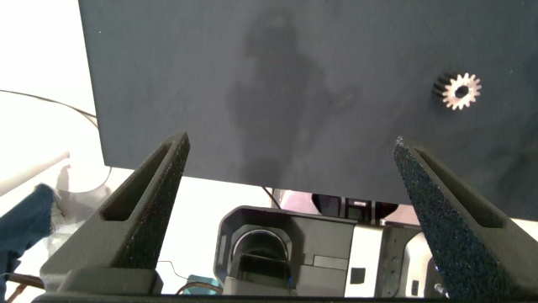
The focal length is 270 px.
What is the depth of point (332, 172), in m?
0.39
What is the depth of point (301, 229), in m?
0.47
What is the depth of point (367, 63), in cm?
32.7
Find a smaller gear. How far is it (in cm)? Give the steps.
Location: (456, 87)
Edges: (456, 73), (458, 107)
Size in pixels = sqrt((458 - 456)^2 + (107 - 73)^2) = 34 px
Actual size: about 4.0 cm
Depth = focal length * actual size / size in pixels = 270 * 4.0 / 34 = 31.8 cm
